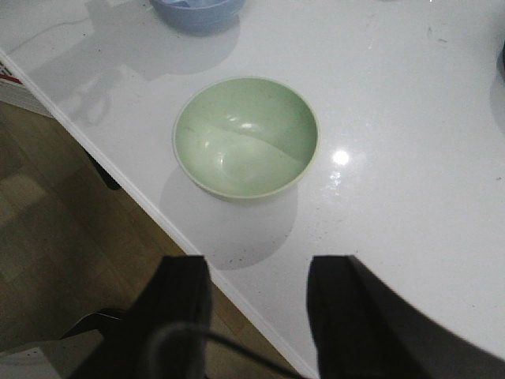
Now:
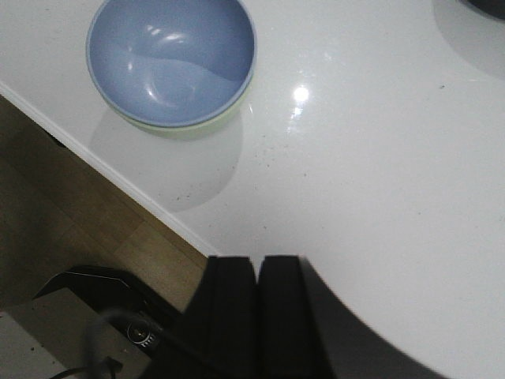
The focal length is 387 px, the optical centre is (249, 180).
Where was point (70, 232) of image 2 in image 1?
[107, 273]
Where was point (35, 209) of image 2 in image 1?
[78, 246]
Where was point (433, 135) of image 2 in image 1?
[488, 225]
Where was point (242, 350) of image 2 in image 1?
on the gripper
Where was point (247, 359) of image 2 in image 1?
on the gripper
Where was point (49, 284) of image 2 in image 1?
[80, 323]
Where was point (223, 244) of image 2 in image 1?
[271, 312]
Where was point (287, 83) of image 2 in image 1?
[343, 160]
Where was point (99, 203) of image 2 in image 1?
[137, 247]
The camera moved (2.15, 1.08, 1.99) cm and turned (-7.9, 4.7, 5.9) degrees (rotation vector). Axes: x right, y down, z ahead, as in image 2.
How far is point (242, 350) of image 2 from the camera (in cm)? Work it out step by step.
Match in image 1: it moves with the camera, so can't triangulate
Depth by eye ≈ 7.5 cm
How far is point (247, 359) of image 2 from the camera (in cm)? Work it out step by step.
Match in image 1: it moves with the camera, so can't triangulate
Depth by eye ≈ 7.3 cm
